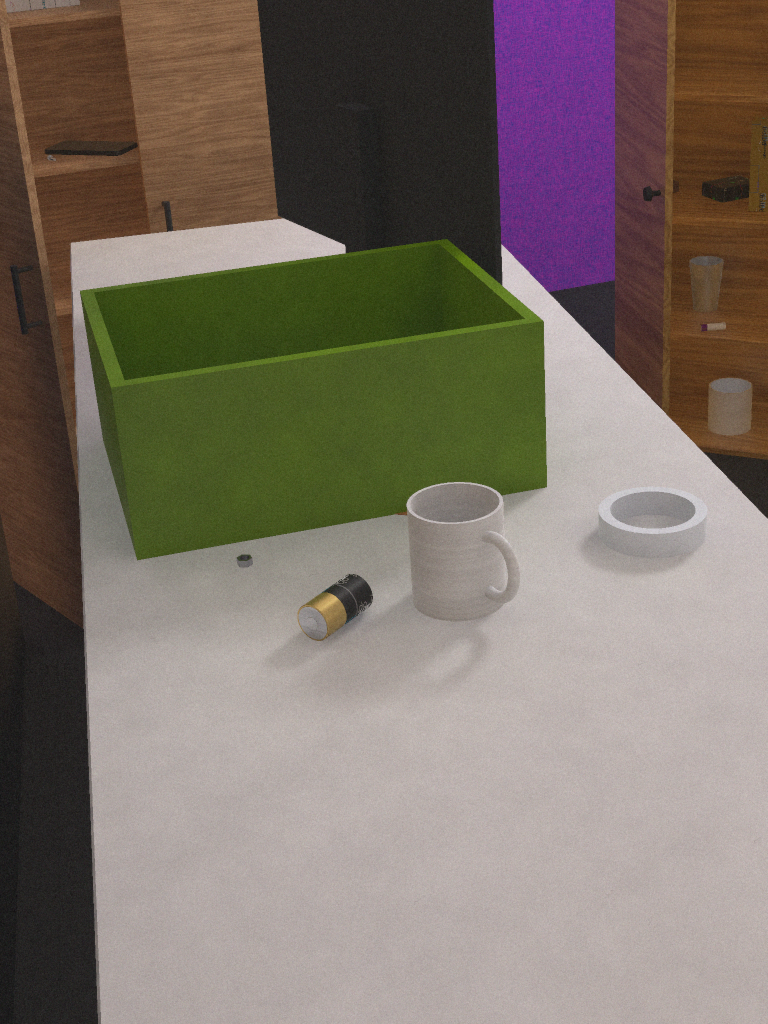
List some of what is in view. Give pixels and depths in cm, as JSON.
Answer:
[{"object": "mug", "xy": [460, 552], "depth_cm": 126.1}, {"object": "battery", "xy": [334, 607], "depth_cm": 126.8}]

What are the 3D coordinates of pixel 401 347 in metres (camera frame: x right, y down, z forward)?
(0.016, -0.149, 1.410)

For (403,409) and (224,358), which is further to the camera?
(224,358)

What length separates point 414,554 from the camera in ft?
4.222

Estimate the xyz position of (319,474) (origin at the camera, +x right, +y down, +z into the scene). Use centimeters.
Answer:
(-6.0, -3.5, 144.1)

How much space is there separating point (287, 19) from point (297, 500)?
2.585 ft

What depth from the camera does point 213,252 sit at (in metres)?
2.320

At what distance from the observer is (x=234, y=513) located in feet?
4.705

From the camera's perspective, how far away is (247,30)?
8.711 ft

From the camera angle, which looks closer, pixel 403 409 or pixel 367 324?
pixel 403 409

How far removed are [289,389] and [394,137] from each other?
52.4 cm

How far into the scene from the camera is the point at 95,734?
1.172 m

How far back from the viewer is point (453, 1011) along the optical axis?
89.0 cm

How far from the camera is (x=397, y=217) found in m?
1.844

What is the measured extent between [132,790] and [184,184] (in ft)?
5.912

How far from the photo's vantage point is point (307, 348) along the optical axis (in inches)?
66.71

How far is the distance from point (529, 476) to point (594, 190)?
112.01 inches
